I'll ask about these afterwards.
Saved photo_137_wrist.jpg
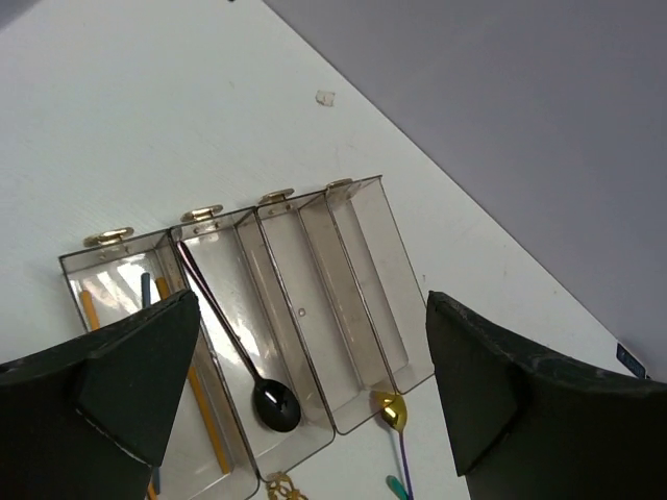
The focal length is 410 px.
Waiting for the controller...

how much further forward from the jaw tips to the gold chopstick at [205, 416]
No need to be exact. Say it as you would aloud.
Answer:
thirty-nine millimetres
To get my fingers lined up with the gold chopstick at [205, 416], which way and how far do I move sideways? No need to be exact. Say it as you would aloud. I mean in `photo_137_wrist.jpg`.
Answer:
left by one hundred five millimetres
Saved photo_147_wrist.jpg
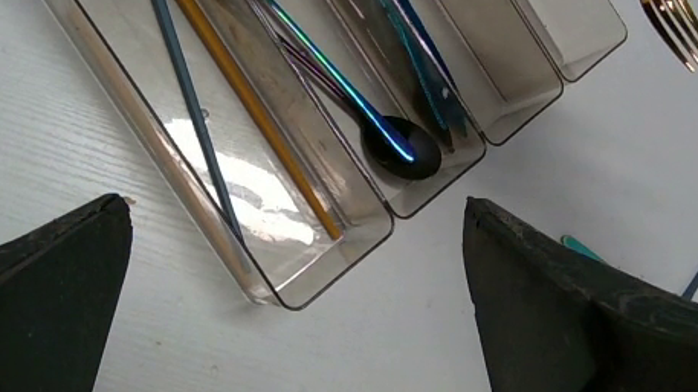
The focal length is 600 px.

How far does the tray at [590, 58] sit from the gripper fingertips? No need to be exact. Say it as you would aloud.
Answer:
three hundred fifty-eight millimetres
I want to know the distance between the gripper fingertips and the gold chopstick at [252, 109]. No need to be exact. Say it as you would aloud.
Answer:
two hundred twenty-four millimetres
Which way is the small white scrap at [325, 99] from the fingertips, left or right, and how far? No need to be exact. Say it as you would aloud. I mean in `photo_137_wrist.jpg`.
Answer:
right by two millimetres
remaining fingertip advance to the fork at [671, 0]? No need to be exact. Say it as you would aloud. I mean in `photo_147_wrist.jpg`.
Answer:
one hundred ninety-five millimetres
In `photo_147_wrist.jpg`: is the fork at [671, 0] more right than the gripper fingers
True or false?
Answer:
true
